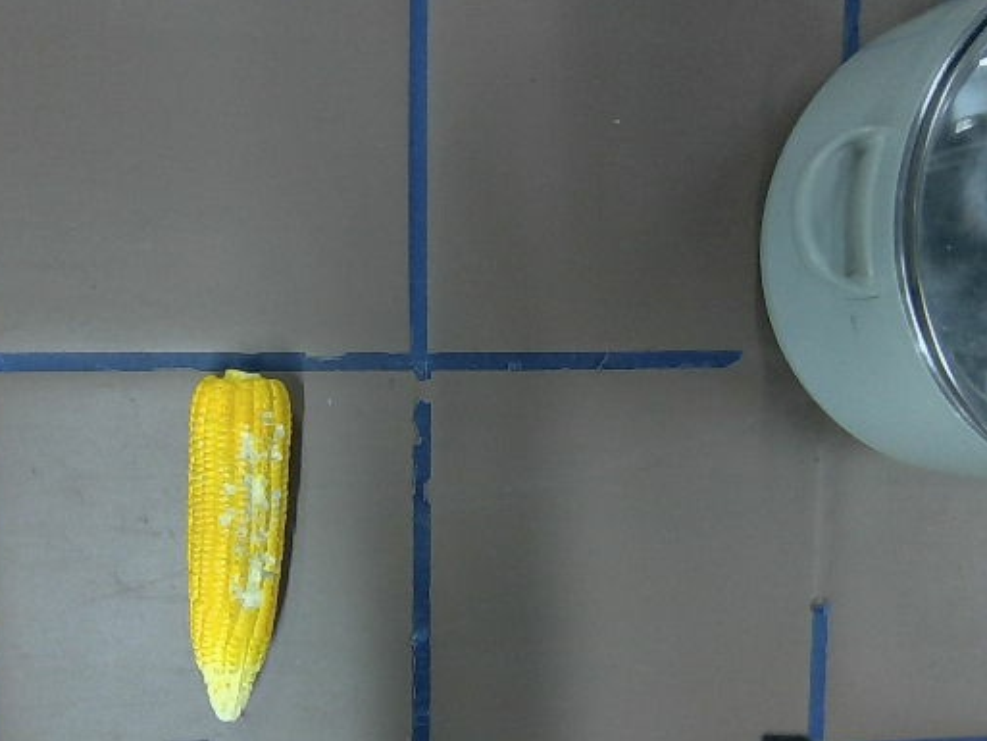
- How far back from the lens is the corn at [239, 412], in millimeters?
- Depth: 446 mm.
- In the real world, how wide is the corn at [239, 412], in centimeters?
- Approximately 4.7 cm.
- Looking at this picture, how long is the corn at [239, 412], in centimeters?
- around 18.9 cm
